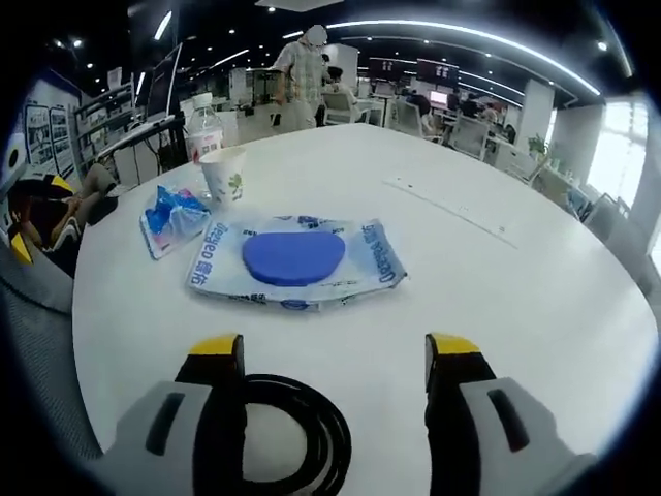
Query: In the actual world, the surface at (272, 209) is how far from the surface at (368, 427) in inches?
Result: ~11.2 inches
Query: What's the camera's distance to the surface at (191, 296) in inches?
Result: ~7.0 inches
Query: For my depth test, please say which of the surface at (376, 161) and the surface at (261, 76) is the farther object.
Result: the surface at (261, 76)
